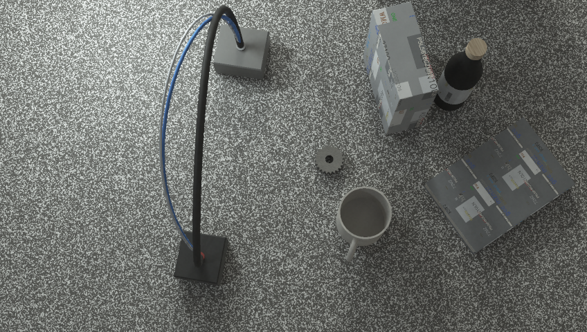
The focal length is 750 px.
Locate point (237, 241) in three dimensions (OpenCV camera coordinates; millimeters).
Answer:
(-99, 133, 1329)

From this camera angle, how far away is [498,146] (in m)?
1.33

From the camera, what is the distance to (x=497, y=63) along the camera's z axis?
4.594ft

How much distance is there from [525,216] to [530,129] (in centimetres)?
15.8

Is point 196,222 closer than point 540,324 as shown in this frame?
Yes

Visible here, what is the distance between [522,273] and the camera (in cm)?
131.0

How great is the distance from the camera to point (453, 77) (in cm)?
124.3

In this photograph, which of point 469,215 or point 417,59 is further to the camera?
point 469,215

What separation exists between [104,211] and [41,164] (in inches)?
5.77

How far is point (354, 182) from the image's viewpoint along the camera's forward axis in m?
1.35

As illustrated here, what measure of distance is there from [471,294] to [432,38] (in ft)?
1.57

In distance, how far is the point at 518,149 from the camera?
1.33 metres

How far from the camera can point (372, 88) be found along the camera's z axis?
54.45 inches

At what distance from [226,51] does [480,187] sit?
0.51 meters

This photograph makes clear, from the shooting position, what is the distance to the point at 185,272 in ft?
4.17

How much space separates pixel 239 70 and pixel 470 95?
42.6 centimetres

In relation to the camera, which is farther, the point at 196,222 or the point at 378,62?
the point at 378,62

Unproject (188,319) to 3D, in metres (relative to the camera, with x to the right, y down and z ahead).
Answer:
(-0.180, 0.265, 1.299)

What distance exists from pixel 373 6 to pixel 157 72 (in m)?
0.42

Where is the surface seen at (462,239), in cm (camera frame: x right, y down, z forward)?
(29.6, 12.9, 132.4)

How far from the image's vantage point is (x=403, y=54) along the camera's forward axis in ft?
3.91
